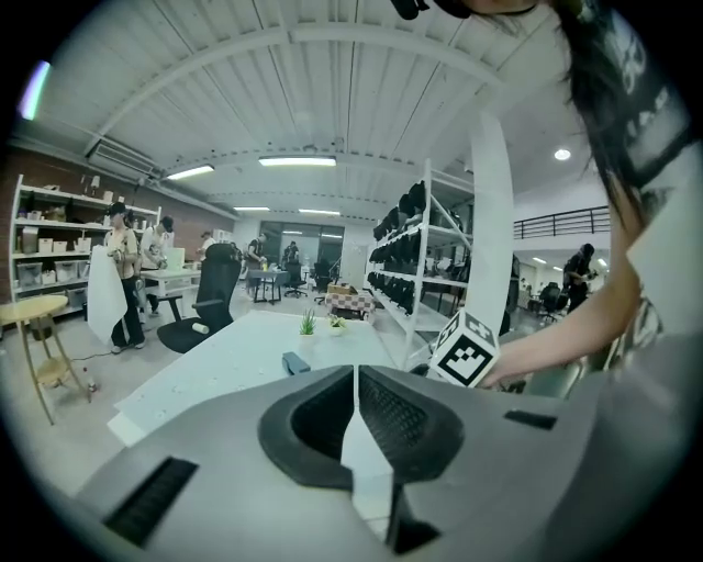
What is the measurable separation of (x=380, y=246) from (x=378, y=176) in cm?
168.7

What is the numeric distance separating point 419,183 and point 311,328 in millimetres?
1350

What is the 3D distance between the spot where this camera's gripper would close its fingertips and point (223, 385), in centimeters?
39.4

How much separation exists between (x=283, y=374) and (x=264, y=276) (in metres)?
3.33

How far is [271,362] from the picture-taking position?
419 mm

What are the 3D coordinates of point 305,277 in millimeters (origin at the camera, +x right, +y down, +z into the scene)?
(-1246, -134, 4310)

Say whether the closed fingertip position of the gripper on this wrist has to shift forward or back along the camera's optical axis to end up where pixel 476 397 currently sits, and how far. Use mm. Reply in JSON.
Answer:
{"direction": "back", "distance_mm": 56}

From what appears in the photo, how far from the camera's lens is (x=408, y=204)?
1.39m

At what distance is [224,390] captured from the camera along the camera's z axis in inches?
10.73

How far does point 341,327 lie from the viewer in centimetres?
65.1

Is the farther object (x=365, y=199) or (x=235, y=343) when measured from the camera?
(x=365, y=199)

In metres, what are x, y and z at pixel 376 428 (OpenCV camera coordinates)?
(0.014, 0.090, 0.081)

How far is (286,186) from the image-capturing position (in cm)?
359.3

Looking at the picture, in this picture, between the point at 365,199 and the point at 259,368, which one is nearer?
the point at 259,368

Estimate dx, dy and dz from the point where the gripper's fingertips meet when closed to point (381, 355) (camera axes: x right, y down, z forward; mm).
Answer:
(94, 204, 441)

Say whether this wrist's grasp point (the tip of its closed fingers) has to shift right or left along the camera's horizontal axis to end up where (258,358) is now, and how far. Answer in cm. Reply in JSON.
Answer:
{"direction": "left", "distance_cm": 28.4}

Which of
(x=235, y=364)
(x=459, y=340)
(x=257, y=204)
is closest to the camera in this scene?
(x=459, y=340)

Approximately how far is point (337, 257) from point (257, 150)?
299.7 cm

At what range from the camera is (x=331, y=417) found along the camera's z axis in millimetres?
74

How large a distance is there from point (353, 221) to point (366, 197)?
0.73 m

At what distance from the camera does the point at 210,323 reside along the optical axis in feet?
3.63

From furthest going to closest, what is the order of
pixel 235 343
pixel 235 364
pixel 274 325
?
pixel 274 325, pixel 235 343, pixel 235 364

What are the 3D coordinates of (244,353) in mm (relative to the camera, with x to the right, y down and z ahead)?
(-328, 218, 427)

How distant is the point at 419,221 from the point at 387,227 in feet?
2.56

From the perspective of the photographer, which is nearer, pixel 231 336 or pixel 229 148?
pixel 231 336

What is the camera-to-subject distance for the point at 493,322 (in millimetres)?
1001

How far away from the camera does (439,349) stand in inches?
7.50
